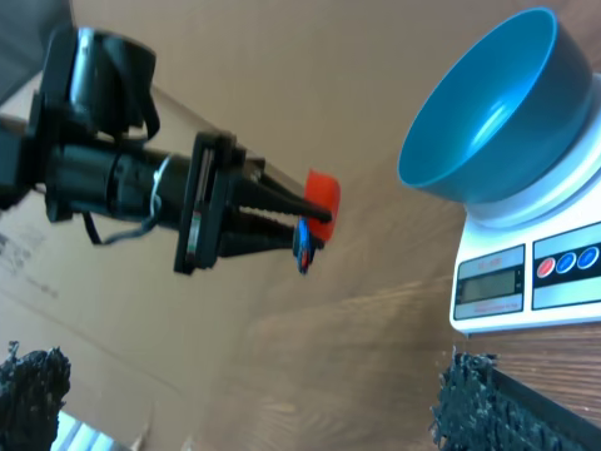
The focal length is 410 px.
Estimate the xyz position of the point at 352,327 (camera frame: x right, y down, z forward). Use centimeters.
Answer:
(6.7, 13.4, 54.5)

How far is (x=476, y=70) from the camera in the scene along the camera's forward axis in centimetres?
41.0

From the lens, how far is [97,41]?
25.2cm

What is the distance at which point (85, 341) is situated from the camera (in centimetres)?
85.4

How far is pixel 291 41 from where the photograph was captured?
0.721 m

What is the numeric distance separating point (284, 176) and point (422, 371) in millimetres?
754

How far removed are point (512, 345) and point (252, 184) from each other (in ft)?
0.746

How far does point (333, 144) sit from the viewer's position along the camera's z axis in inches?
35.65

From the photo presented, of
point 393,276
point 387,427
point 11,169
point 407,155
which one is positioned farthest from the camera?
point 393,276

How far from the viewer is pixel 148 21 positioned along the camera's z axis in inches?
31.80

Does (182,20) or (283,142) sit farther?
(283,142)

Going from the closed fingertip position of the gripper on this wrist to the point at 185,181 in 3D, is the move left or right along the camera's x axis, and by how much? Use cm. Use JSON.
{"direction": "left", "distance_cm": 6.8}

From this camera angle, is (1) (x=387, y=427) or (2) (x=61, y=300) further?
(2) (x=61, y=300)

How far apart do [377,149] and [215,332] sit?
22.79 inches

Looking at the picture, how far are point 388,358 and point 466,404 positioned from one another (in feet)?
1.208

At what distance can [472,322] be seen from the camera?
342mm

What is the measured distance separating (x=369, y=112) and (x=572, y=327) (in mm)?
582

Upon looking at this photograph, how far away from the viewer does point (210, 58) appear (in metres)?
0.823

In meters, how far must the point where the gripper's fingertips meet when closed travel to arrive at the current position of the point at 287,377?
0.583

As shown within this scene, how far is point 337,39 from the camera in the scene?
0.684m

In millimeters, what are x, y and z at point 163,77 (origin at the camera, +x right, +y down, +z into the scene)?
(-325, -352, 931)

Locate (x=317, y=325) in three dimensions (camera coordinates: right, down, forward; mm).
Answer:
(25, 156, 646)

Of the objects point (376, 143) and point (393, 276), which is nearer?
point (393, 276)

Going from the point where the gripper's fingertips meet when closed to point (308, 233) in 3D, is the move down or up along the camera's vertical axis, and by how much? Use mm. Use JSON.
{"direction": "up", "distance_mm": 29}

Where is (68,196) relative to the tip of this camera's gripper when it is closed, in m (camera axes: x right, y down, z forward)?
(-0.151, -0.055, 0.172)

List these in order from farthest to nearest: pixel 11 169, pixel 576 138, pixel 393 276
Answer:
pixel 393 276 → pixel 576 138 → pixel 11 169

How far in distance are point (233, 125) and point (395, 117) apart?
0.399 m
